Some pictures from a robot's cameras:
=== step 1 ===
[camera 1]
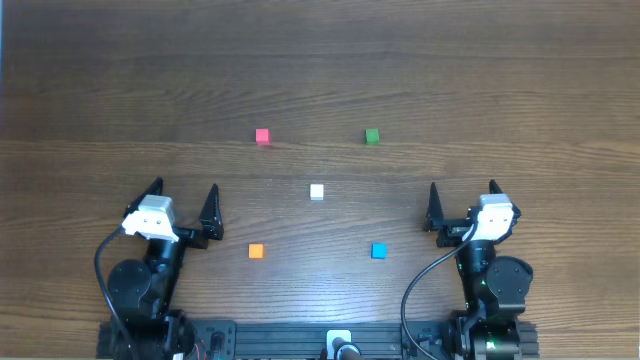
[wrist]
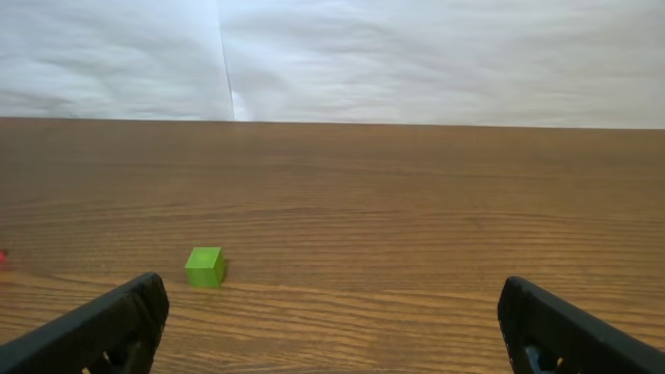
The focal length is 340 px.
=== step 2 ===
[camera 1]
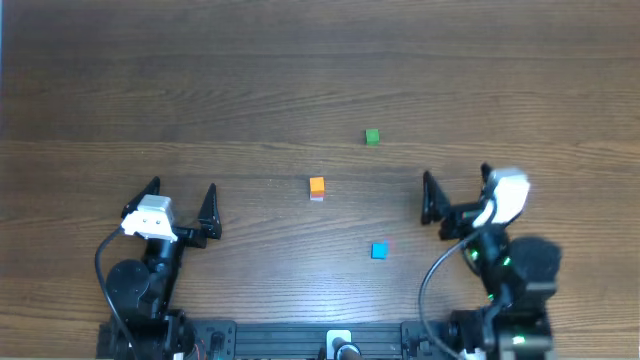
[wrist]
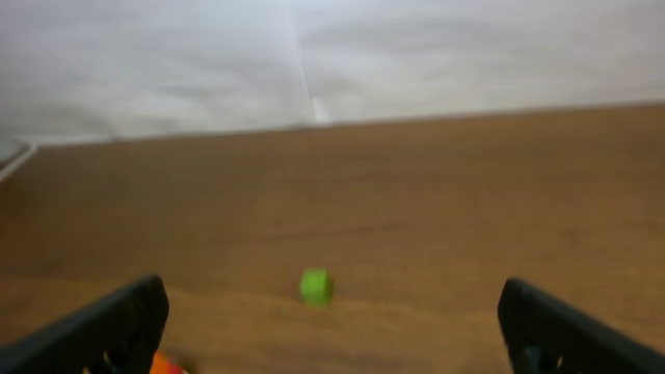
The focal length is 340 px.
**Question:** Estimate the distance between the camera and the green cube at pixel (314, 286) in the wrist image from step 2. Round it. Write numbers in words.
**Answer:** thirty-six centimetres

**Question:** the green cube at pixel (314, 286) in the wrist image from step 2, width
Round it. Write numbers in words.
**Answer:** four centimetres

